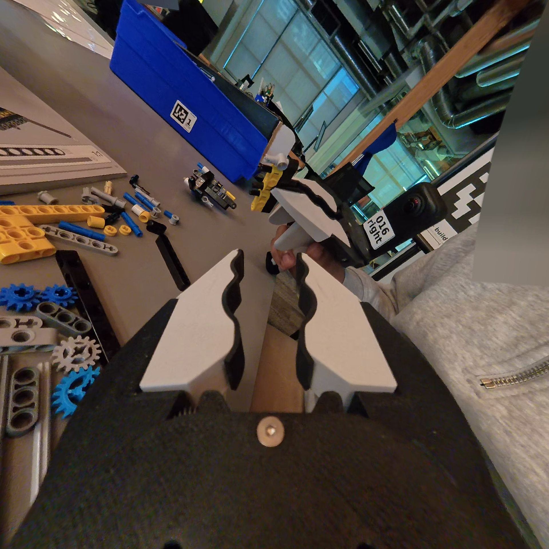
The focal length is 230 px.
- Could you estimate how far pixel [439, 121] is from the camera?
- Depth: 129.7 in.
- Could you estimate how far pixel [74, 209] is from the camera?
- Depth: 6.1 in.
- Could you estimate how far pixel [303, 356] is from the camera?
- Depth: 2.9 in.
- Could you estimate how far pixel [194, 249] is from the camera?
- Depth: 9.1 in.
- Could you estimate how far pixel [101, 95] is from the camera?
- Depth: 12.0 in.
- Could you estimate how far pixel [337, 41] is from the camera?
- Depth: 170.1 in.
